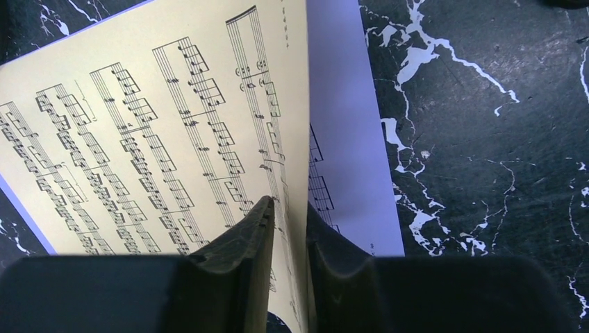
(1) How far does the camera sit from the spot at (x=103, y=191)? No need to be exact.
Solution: 21 centimetres
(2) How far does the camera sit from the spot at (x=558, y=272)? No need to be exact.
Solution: 16 centimetres
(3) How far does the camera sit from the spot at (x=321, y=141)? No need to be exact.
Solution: 16 centimetres
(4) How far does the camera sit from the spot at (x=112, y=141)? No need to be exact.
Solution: 19 centimetres
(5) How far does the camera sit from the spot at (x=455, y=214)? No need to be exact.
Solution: 16 centimetres
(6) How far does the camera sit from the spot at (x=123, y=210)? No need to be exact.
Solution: 22 centimetres
